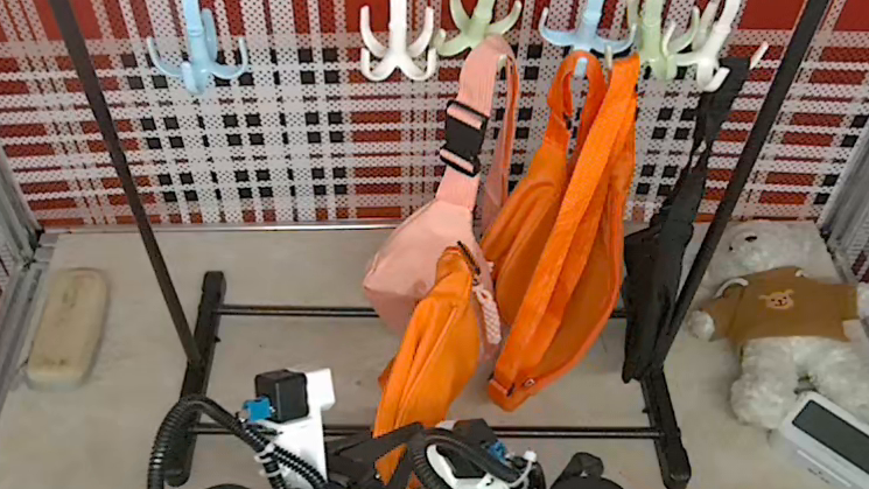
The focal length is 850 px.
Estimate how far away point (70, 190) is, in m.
1.226
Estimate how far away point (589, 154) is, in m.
0.769
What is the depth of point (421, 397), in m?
0.664
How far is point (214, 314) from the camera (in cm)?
111.3
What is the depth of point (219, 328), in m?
1.131
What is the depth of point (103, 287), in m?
1.147
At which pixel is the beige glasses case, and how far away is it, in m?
(71, 321), 1.089 m
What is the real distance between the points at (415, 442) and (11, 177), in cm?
82.3
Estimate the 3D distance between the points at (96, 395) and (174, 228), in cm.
31.0
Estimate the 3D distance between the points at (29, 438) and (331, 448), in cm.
58.1
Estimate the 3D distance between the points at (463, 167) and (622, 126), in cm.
14.5
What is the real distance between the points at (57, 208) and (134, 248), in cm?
42.8
